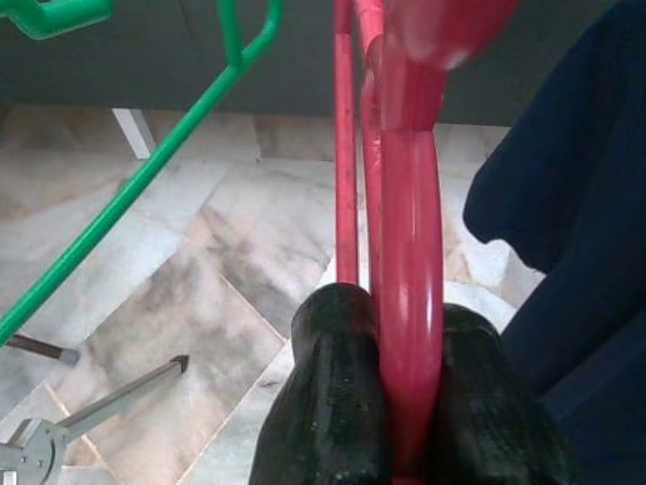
How much farther away does the spot at column 479, row 186 sit than the spot at column 306, row 319?
Answer: ~11 inches
I want to know how far the spot at column 401, row 163 is from the camera.
Answer: ~3 inches
If you stretched a string from the spot at column 401, row 163 straight to the spot at column 271, row 281, how long would it be?
Answer: ~35 inches
Tell me: the spot at column 489, row 26 or the spot at column 342, row 230, which is nearer the camera?
Answer: the spot at column 489, row 26
depth from camera for the spot at column 271, row 281
Answer: ~38 inches
If I'm looking through this camera, how far away is the spot at column 180, row 473?
Answer: ~30 inches
